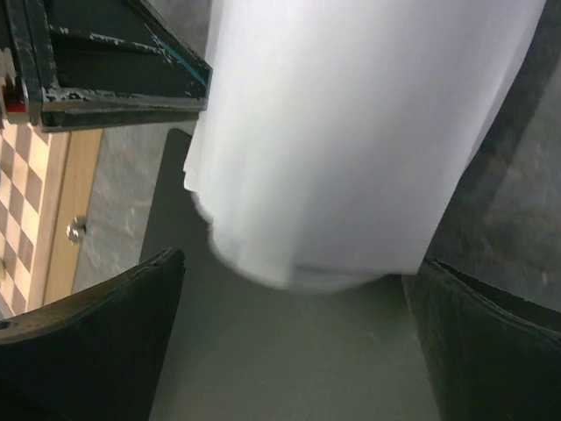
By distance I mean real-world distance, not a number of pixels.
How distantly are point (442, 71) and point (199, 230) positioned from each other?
0.524 feet

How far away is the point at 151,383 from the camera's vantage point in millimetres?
118

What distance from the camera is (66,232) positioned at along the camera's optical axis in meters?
0.316

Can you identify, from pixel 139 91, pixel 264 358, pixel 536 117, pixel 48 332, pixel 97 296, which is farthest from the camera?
pixel 264 358

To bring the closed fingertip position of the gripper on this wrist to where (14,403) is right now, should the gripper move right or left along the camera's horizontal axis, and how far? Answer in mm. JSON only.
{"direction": "left", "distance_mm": 49}

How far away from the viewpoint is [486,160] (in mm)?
132

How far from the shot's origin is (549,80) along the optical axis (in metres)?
0.119

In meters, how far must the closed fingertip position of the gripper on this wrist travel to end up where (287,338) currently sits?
0.067

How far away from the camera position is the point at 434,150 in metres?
0.130

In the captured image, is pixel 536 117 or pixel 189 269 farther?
pixel 189 269

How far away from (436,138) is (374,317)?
81 mm

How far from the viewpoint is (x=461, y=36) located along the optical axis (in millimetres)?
117

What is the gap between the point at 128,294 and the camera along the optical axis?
103 mm

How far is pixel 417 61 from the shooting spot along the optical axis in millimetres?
124

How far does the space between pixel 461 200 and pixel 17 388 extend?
0.453 ft

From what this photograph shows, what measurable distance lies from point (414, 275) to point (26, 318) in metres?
0.116

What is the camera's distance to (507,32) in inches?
4.52

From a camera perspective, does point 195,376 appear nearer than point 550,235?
No

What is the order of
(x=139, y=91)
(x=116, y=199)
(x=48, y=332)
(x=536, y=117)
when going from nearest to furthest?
(x=48, y=332), (x=536, y=117), (x=139, y=91), (x=116, y=199)

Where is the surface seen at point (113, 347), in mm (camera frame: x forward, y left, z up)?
(95, 41, -34)

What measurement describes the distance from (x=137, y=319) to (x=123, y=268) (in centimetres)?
19.9

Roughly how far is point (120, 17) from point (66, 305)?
0.121m

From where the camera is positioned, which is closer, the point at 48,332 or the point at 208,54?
the point at 48,332

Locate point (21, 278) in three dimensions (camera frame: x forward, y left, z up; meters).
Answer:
(0.356, 0.239, -0.063)

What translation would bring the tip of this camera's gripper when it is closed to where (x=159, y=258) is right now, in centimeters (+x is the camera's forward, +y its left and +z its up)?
(-1.7, 4.6, 0.1)

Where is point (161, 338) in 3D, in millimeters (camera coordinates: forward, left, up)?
(127, 39, -42)

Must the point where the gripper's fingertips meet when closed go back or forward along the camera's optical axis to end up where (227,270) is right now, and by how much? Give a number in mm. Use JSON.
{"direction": "forward", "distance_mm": 69}
